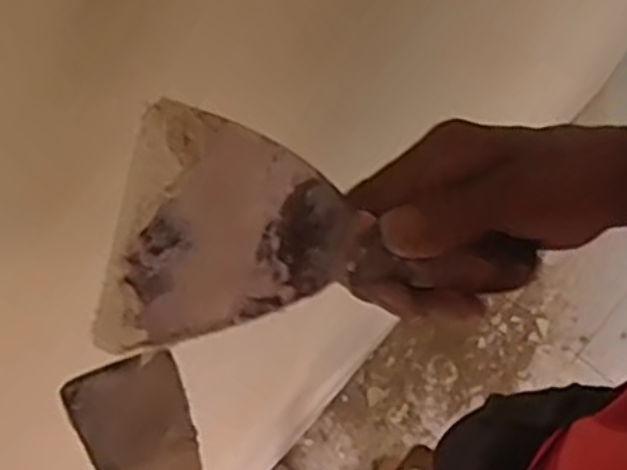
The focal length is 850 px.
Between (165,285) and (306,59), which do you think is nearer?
(165,285)

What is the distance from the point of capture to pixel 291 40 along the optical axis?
91.83 inches

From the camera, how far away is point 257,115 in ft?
8.082

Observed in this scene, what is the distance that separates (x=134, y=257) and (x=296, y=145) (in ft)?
7.652

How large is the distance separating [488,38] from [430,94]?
268mm

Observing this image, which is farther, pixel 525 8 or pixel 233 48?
pixel 233 48

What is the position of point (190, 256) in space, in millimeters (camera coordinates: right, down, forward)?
(-46, 8, 319)

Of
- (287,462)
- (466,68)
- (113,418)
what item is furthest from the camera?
(466,68)

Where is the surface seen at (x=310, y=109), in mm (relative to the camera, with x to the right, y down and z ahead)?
(-9, -364, 2503)

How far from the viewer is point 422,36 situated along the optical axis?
89.18 inches

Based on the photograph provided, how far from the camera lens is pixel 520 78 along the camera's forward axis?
2281 millimetres

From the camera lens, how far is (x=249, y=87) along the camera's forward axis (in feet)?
7.808

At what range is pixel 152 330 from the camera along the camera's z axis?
325mm

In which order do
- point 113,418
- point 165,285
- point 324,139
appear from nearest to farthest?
point 165,285 < point 113,418 < point 324,139

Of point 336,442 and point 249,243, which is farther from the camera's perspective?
point 336,442

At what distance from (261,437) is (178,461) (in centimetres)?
172.8

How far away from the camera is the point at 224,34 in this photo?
2.408m

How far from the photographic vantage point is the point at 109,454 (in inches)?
14.38

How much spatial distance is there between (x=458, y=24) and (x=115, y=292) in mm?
2015

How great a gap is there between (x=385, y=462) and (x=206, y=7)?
1.275 m

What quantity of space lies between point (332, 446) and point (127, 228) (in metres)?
1.894

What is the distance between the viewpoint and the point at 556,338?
7.248 feet

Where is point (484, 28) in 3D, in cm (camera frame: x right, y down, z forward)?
(43.0, -51.6, 216.8)
